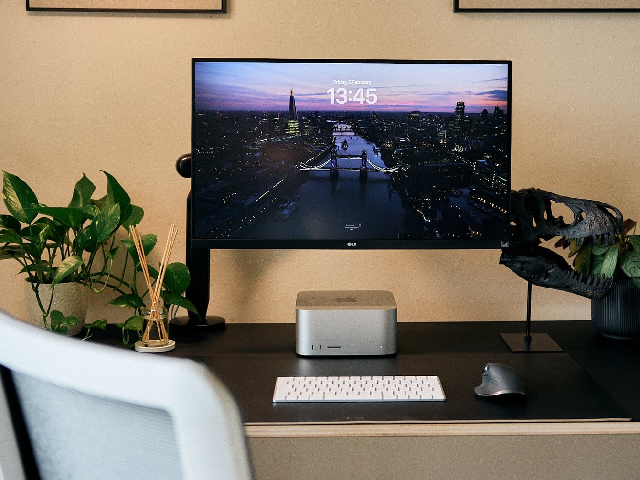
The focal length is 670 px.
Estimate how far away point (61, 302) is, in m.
1.537
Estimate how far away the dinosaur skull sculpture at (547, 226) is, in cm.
158.0
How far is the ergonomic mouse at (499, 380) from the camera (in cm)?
126.4
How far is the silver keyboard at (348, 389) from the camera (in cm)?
128.3
